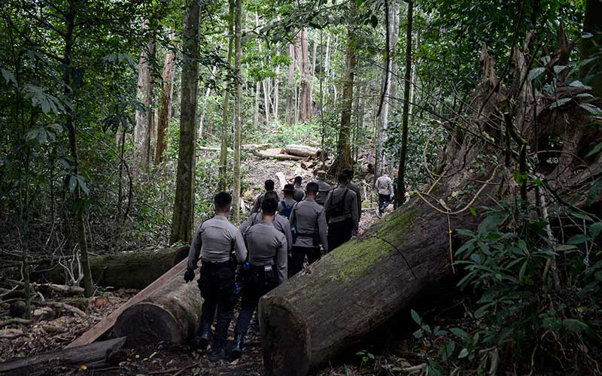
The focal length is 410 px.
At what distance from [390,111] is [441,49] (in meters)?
13.6

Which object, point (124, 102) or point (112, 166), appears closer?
point (124, 102)

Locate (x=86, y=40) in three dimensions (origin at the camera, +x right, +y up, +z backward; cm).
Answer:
(-321, 221, -609)

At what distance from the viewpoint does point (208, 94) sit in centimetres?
3525

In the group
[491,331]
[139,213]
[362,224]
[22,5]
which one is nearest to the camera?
[491,331]

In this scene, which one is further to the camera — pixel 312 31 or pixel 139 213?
pixel 312 31

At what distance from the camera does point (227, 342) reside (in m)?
5.56

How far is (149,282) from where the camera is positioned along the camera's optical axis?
287 inches

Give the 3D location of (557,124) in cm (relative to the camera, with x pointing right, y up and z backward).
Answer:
(297, 73, -470)

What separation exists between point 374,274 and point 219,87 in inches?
167

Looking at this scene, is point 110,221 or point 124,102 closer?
point 124,102

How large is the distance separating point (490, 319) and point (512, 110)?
1601 millimetres

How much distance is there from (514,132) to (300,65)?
111ft

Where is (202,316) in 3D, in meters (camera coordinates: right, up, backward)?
(-1.29, -1.70, -5.38)

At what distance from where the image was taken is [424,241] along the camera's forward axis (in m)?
4.69

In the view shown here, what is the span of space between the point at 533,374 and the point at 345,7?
4976 millimetres

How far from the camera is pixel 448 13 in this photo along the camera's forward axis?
22.7 ft

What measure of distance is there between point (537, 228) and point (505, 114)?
762 mm

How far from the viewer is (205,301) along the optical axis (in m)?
5.36

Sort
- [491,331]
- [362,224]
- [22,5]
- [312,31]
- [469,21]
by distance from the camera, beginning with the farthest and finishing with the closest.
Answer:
[312,31], [362,224], [469,21], [22,5], [491,331]

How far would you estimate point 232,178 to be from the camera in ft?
52.6

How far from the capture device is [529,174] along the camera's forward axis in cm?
254

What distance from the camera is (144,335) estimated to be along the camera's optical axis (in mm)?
5047
